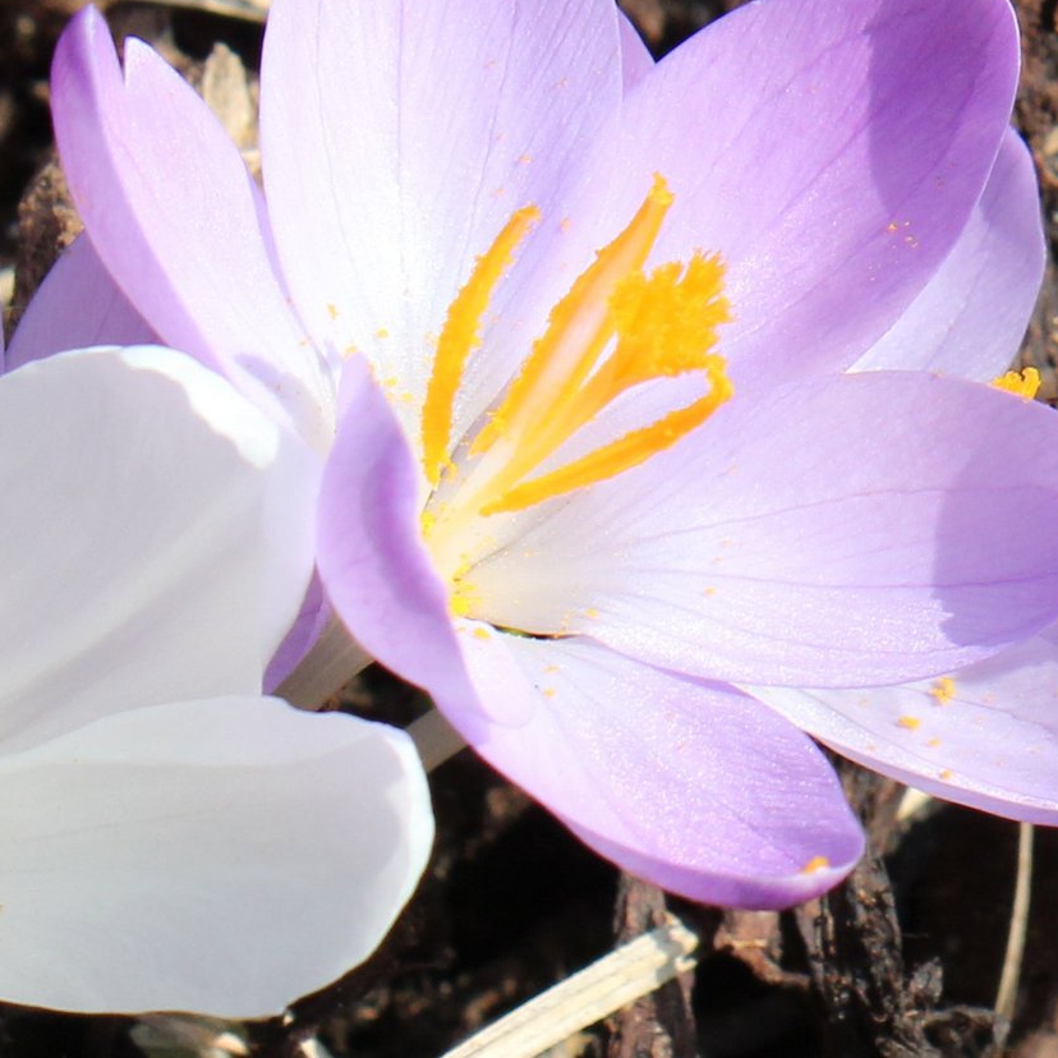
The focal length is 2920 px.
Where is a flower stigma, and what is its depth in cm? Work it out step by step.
Position in the image: (567, 381)
Edge pixels: (427, 541), (691, 253)
Span in pixels = √((691 − 427)² + (541 − 253)²) = 391 px
Physical span ≈ 1.2 cm
Depth = focal length × physical span / span in pixels = 2920 × 1.2 / 391 = 9.0 cm
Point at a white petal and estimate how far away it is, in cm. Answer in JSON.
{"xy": [152, 861], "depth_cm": 7.4}
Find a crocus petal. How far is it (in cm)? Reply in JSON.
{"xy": [828, 537], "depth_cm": 8.9}
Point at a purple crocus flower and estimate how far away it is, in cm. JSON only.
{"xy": [647, 363], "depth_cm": 8.9}
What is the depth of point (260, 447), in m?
0.073
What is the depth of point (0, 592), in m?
0.076
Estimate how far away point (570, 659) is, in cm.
8.7
